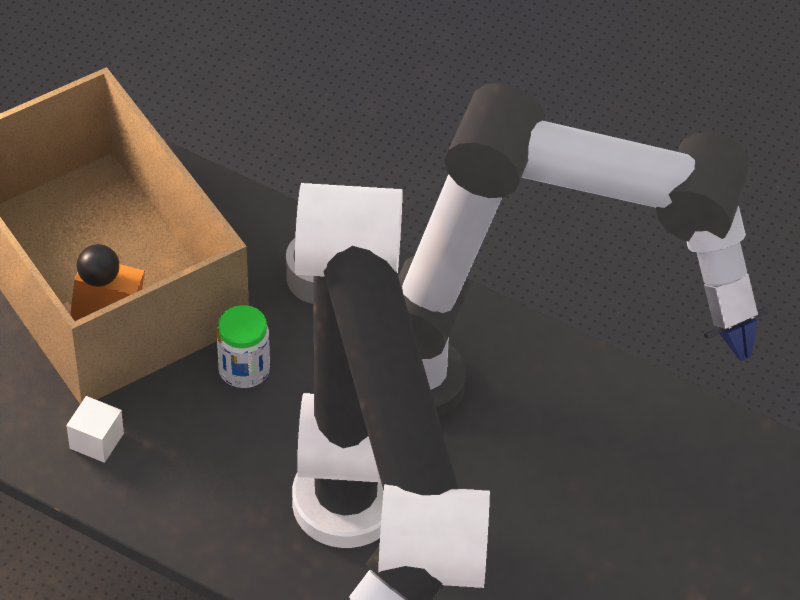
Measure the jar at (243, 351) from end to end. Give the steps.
Physical size: about 11.4 cm
Edges: (243, 305), (243, 387)
Size in pixels = 387 - 305 = 82 px
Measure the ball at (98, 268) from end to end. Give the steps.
Physical size: about 5.5 cm
Edges: (98, 244), (98, 286)
Size in pixels = 286 - 244 = 42 px
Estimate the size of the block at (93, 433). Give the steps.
Physical size: about 7.2 cm
Edges: (85, 454), (105, 404)
Size in pixels = sqrt((105 - 85)^2 + (454 - 404)^2) = 54 px
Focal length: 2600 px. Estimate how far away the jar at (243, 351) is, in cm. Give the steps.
Distance = focal length * physical size / size in pixels = 2600 * 11.4 / 82 = 361.5 cm
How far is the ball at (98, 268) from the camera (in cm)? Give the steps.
Distance = focal length * physical size / size in pixels = 2600 * 5.5 / 42 = 340.5 cm
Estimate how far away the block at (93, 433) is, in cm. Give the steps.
Distance = focal length * physical size / size in pixels = 2600 * 7.2 / 54 = 346.7 cm
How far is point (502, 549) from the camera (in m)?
3.35
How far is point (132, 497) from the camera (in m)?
3.38
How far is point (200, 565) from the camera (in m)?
3.32
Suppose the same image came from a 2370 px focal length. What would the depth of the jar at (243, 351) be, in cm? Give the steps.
Distance = focal length * physical size / size in pixels = 2370 * 11.4 / 82 = 329.5 cm
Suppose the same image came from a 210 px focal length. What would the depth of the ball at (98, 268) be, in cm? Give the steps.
Distance = focal length * physical size / size in pixels = 210 * 5.5 / 42 = 27.5 cm
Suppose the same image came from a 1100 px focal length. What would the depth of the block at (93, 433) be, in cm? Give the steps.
Distance = focal length * physical size / size in pixels = 1100 * 7.2 / 54 = 146.7 cm
